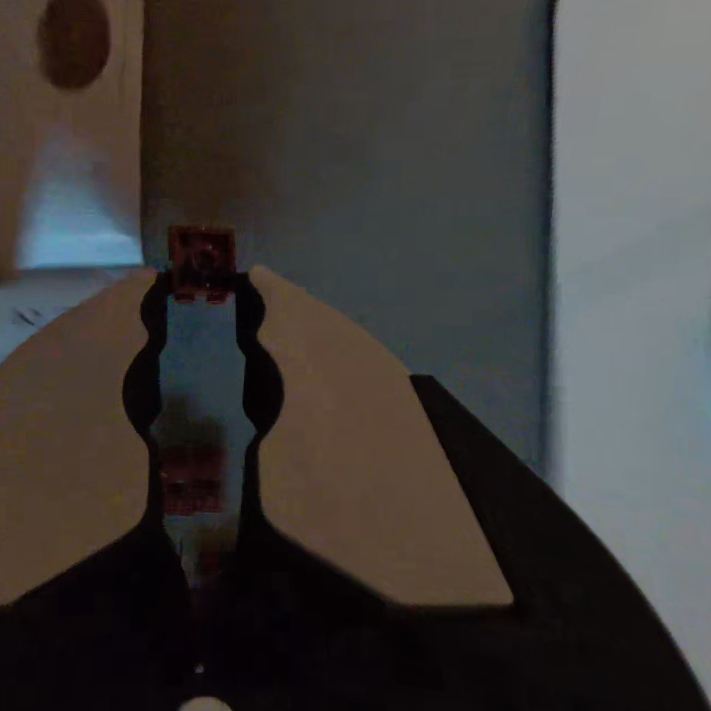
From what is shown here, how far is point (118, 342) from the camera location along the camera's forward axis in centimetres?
9.4

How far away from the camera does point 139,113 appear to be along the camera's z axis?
0.14m

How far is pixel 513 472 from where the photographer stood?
8.7 centimetres

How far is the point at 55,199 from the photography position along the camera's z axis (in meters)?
0.13

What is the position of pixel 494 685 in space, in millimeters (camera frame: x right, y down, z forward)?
(11, 30, 63)

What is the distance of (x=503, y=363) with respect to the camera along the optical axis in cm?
17.6

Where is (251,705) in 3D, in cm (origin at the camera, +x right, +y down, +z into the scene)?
(-1.0, 2.9, 5.2)

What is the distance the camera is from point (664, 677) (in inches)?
2.69

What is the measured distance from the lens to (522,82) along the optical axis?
0.553 feet

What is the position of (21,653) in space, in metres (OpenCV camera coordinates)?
(-0.033, 0.029, 0.054)

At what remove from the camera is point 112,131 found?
136 mm

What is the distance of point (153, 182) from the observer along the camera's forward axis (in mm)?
146
